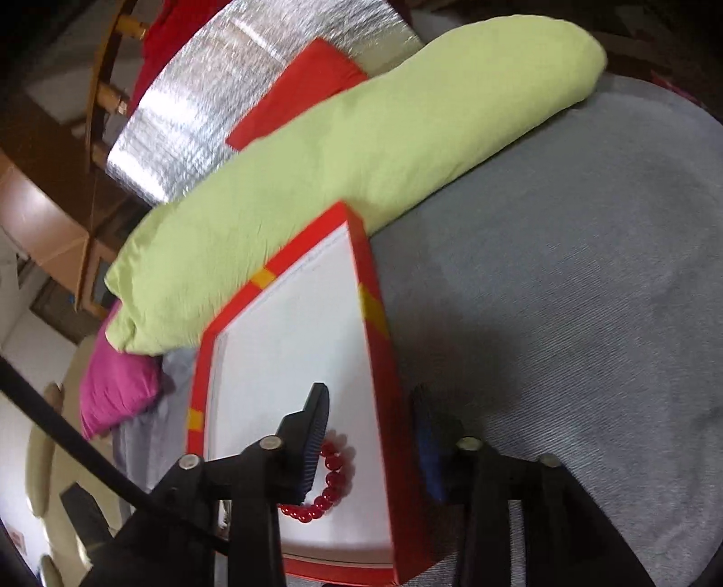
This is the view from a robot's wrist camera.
Need depth of the spot at pixel <581, 474> from the camera. Give it in inches.
about 2.9in
Need depth of the spot at pixel <331, 485> from the camera. Give it in inches.
about 5.2in
Need depth of the spot at pixel <204, 357> from the camera. Give it in inches.
about 12.4in
Need depth of the spot at pixel <305, 533> from the camera. Give it in inches.
about 5.2in
Need depth of the spot at pixel <490, 187> from the camera. Give it in inches.
about 7.2in
Need depth of the spot at pixel <140, 285> from the camera. Give it in inches.
about 12.2in
What depth would a depth sensor at the camera report for the spot at pixel <460, 338> in inches?
about 5.7in
